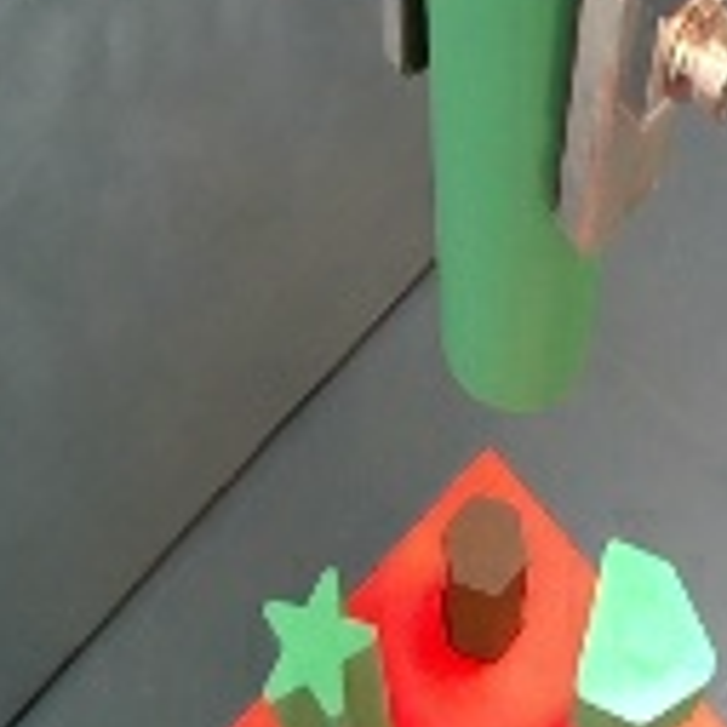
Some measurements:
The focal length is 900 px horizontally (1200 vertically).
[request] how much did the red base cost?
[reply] Can't tell the cost of the red base from a photo.
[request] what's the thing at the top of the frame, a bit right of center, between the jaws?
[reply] It's a long green cylinder with a rounded-looking lower end.
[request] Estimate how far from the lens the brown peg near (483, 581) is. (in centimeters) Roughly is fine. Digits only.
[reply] 33
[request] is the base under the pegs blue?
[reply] No, the base is red-orange.
